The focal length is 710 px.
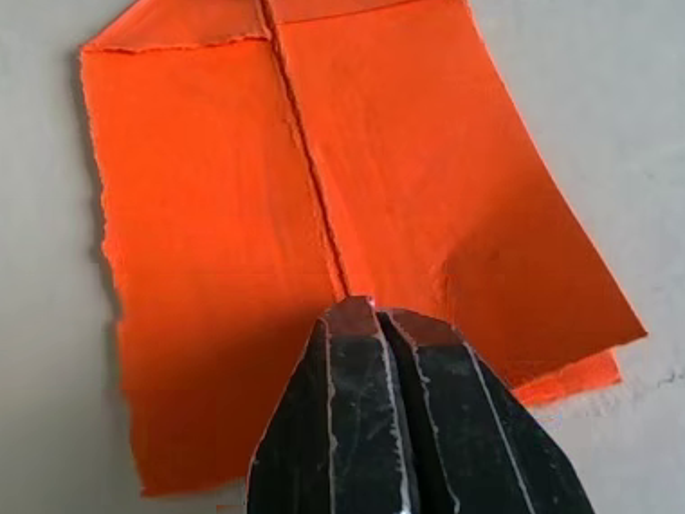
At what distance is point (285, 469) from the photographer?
2.53 inches

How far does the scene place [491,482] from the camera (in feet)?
0.206

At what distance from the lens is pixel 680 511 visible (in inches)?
4.09

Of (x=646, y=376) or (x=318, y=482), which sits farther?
(x=646, y=376)

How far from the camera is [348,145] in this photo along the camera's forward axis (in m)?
0.124

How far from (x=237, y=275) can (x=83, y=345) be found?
0.026 metres

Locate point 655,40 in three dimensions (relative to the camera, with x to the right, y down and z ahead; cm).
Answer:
(6.1, -4.2, 13.8)

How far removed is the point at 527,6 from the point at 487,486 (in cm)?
10.6

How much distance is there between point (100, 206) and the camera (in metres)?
0.118

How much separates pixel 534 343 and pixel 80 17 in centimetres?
10.1

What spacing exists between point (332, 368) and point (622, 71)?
95 millimetres

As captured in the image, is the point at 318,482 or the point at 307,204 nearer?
the point at 318,482

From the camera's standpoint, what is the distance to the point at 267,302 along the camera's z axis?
0.113 metres

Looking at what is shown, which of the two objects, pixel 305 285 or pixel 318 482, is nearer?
pixel 318 482

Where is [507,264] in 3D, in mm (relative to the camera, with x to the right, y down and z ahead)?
(27, 1, 115)

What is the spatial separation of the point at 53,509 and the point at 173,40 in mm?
83

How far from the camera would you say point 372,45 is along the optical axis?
133 mm

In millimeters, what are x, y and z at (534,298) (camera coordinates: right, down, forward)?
(31, 7, 113)

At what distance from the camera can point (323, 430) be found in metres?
0.066

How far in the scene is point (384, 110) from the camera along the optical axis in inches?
5.00
